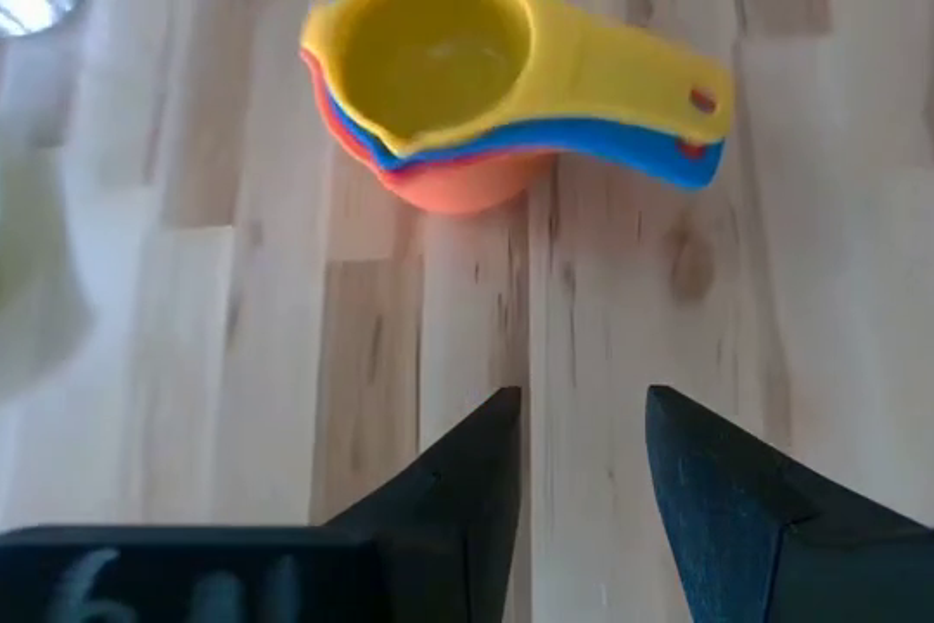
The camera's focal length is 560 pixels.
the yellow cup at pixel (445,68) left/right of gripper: Left
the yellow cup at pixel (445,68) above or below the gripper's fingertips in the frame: Above
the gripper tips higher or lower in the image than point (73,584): Higher
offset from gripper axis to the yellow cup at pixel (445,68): Left by 0.045 meters and up by 0.071 meters
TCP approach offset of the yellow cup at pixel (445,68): 0.126 meters
